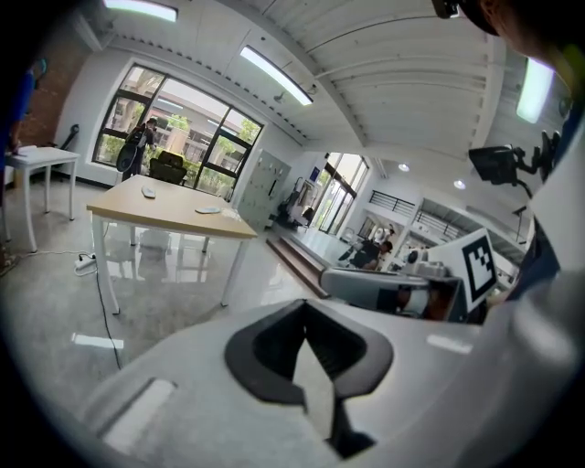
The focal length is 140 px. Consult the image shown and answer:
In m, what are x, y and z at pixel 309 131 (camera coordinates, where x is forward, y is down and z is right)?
(2.962, -2.511, 0.279)

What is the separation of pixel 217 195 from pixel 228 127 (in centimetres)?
165.4

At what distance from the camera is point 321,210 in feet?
18.84

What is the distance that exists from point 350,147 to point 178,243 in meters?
3.41

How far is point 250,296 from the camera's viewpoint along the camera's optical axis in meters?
1.30

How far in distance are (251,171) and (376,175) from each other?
7.05 meters

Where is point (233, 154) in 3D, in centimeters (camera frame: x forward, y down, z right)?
(293.3, -189.5, -158.3)

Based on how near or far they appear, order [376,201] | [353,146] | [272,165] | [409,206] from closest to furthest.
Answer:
[353,146]
[272,165]
[409,206]
[376,201]

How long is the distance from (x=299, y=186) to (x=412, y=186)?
6.21 m

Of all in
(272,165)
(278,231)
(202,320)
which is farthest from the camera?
(278,231)

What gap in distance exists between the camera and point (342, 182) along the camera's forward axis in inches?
227.10

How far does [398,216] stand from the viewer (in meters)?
6.25

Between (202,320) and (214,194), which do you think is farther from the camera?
(214,194)

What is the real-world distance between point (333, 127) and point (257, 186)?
207.4 centimetres

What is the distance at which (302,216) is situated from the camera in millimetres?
4466

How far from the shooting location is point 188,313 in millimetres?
788

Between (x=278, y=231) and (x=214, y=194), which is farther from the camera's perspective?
(x=278, y=231)

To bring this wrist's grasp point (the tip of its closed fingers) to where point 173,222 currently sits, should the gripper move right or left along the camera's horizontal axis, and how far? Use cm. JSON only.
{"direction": "left", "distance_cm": 62.0}

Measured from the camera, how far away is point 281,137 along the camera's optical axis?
10.228 feet

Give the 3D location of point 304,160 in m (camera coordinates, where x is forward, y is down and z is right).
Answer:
(3.864, -2.164, 0.202)

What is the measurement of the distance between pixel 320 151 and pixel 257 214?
223.9cm

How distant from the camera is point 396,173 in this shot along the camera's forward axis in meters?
6.30

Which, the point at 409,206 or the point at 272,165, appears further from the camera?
the point at 409,206

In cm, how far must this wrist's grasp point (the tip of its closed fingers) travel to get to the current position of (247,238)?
86.0

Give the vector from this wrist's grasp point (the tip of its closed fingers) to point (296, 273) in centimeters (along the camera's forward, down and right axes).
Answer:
(206.2, 62.5, -3.2)

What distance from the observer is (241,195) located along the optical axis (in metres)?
2.83

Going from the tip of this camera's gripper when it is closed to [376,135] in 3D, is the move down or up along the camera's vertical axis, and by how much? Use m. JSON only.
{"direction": "up", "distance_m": 1.810}
